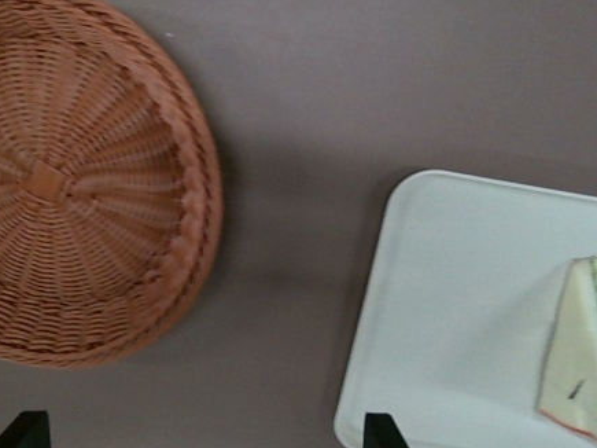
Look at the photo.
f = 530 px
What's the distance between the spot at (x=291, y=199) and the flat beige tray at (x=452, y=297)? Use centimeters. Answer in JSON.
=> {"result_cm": 15.6}
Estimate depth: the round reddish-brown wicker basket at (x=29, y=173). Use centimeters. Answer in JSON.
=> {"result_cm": 41.3}
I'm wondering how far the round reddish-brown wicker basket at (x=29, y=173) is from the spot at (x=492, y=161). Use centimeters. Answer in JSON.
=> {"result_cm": 36.2}
